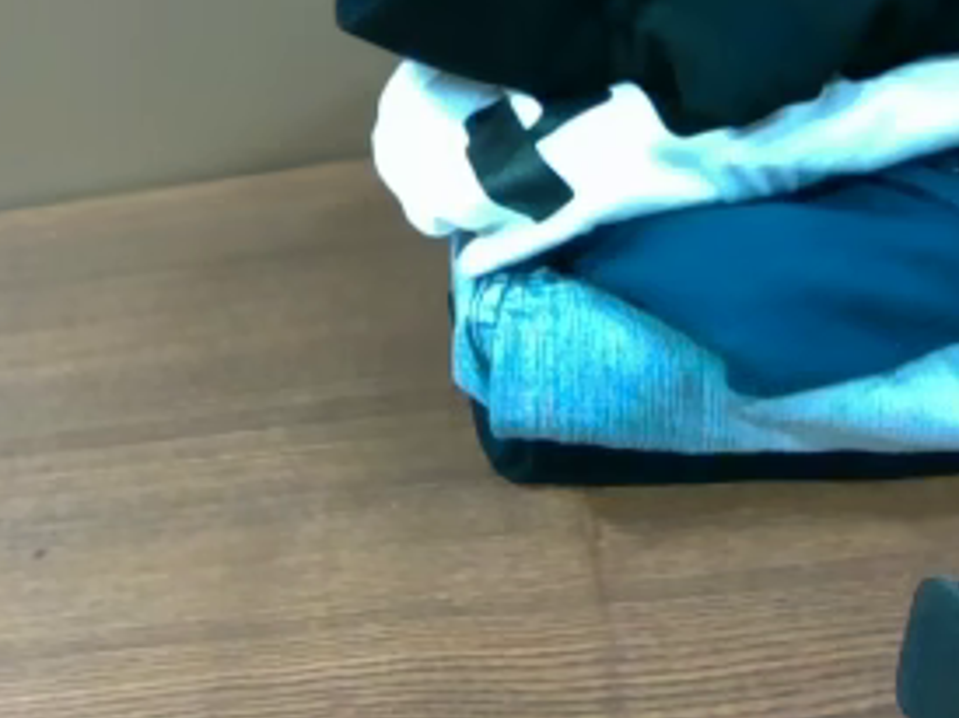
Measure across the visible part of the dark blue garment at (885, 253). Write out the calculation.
Real span ~ 5.6 cm
Edges: (866, 175), (912, 359)
Span in the image = sqrt((912 - 866)**2 + (359 - 175)**2) = 190 px
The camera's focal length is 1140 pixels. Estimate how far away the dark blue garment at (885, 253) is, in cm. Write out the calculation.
Depth = focal length * real span / span in the image = 1140 * 5.6 / 190 = 33.6 cm
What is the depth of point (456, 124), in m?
0.377
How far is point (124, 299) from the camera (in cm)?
52.7
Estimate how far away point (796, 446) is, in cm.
34.8
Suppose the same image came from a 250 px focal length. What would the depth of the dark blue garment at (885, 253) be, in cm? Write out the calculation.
Depth = focal length * real span / span in the image = 250 * 5.6 / 190 = 7.4 cm
